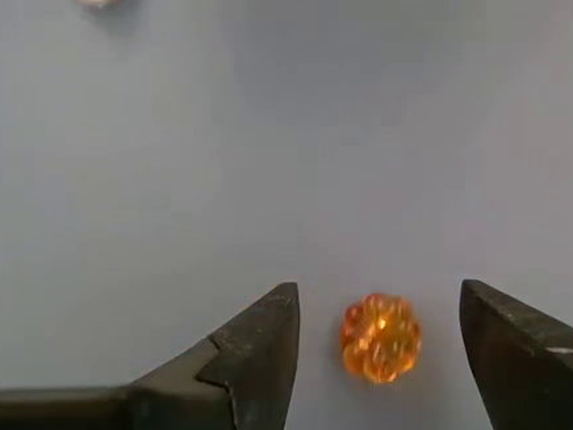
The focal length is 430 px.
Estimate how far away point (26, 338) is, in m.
0.119
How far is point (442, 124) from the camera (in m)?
0.154
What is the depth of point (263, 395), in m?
0.075
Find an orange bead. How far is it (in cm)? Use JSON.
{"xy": [381, 329], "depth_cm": 12.0}
